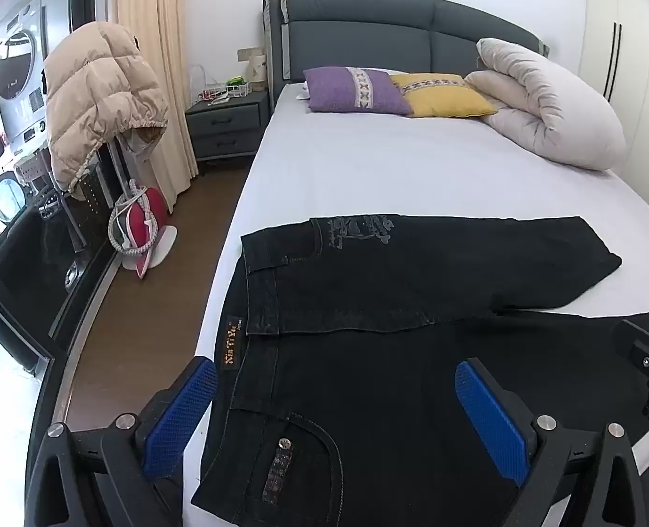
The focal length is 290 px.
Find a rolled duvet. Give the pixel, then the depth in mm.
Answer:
(547,110), 797 mm

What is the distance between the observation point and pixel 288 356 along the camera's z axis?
0.917 ft

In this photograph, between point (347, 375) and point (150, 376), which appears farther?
point (150, 376)

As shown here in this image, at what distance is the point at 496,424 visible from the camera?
0.068 m

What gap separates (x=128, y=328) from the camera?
95.1 centimetres

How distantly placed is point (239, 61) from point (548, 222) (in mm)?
1952

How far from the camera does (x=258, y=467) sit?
0.194 metres

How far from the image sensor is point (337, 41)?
1.511 m

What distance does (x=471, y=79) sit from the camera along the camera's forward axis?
4.018 ft

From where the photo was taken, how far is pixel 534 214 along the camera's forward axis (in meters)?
0.560

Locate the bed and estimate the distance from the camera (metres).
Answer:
(392,171), 0.649 metres

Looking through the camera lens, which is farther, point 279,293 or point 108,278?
point 108,278

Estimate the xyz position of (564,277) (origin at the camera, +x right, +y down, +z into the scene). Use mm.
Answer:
(433, 17, 397)

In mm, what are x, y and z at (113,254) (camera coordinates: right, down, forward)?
(-1068, -62, 1201)

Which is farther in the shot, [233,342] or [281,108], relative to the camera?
[281,108]

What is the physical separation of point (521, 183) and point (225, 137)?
62.45 inches

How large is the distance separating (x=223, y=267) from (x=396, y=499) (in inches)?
14.39

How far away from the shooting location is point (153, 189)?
1150mm

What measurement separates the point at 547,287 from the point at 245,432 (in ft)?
1.565
